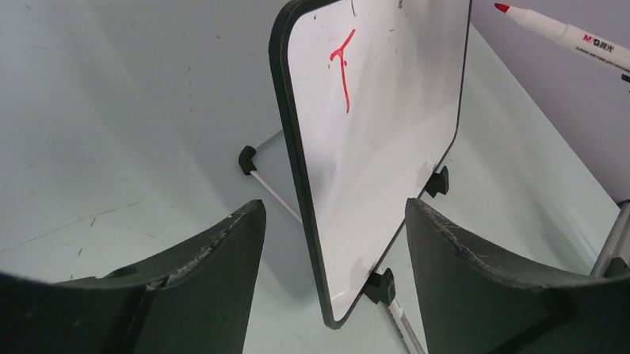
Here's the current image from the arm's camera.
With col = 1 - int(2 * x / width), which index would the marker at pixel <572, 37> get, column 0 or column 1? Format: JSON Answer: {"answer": "column 0"}
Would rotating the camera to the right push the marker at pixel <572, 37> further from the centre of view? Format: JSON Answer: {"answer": "no"}
